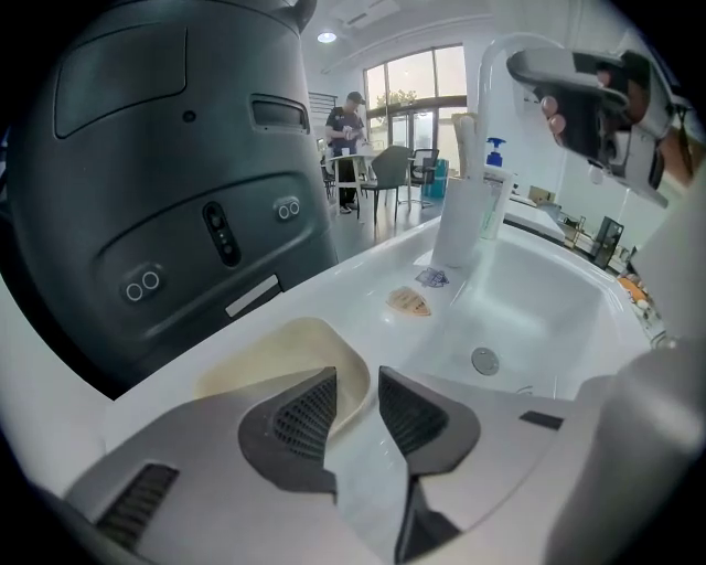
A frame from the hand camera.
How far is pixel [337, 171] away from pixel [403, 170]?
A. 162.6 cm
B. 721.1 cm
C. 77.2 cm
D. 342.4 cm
C. 77.2 cm
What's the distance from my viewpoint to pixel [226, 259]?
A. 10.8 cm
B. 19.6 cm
B. 19.6 cm
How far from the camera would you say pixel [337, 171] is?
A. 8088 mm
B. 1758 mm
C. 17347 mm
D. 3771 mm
B. 1758 mm
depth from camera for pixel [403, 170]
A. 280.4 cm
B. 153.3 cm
B. 153.3 cm
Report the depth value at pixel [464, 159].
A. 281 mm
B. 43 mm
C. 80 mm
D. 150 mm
D. 150 mm
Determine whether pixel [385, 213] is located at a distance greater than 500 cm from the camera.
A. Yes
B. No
B. No
